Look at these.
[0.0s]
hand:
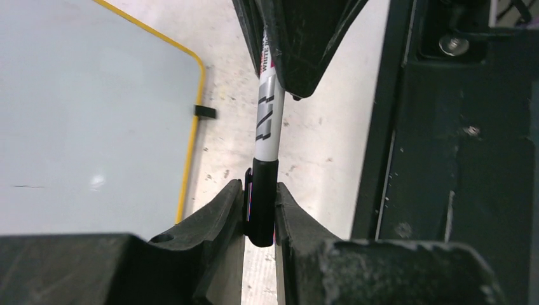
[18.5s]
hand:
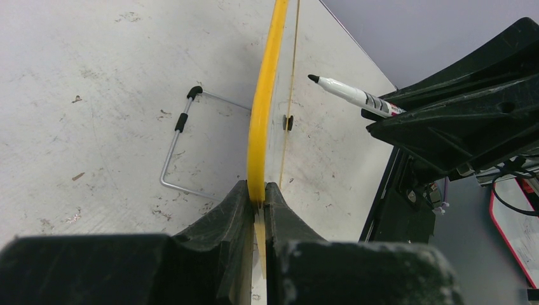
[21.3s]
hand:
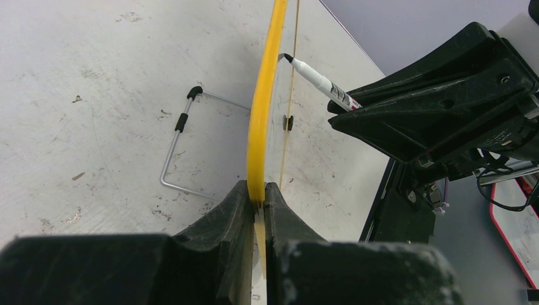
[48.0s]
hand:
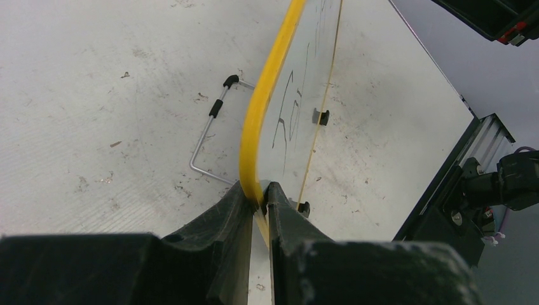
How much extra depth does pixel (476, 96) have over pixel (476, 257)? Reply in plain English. Something like 8.2 in.
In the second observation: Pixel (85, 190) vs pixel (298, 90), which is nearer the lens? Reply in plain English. Looks like pixel (85, 190).
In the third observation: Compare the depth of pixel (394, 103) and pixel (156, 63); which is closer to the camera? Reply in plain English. Pixel (394, 103) is nearer.
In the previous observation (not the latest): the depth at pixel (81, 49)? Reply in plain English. Pixel (81, 49) sits about 13.1 in away.
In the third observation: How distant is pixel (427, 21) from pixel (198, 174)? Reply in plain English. Best guess: 28.0 in.
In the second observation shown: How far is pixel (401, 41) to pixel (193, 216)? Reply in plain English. Looks like 29.2 in.
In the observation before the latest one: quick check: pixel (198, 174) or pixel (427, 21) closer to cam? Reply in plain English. Pixel (198, 174) is closer to the camera.
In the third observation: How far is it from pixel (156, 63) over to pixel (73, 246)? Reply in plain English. That's roughly 15.6 in.
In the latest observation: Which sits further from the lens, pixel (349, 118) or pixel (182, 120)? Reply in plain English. Pixel (349, 118) is the farther one.
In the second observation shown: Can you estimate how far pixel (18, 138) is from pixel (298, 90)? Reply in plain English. Around 16.3 in.
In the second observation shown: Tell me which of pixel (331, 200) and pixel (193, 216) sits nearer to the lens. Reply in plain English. Pixel (193, 216) is in front.
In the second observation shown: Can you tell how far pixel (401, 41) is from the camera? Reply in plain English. About 29.9 in.
